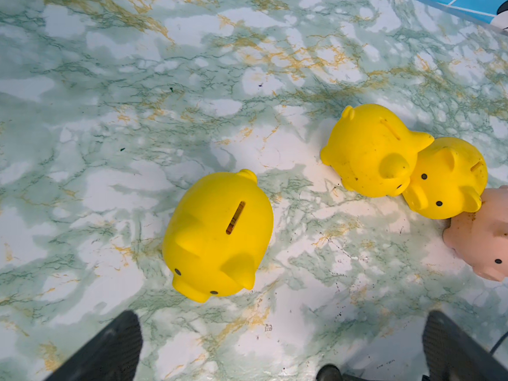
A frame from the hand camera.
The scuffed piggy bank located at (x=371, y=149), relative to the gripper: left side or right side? Right.
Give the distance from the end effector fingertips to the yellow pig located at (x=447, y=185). 0.345 meters.
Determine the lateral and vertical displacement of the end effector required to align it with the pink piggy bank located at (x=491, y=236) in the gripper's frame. Right 0.277 meters / down 0.166 meters.
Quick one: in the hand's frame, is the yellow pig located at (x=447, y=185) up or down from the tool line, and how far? Down 0.103 meters.
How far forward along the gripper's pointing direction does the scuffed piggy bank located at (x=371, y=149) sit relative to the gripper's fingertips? 0.246 meters.
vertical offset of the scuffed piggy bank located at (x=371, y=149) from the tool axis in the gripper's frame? Down 0.054 meters.
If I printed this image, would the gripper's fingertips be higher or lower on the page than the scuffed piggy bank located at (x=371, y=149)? Lower.
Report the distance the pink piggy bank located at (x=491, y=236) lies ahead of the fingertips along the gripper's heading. 0.235 meters.
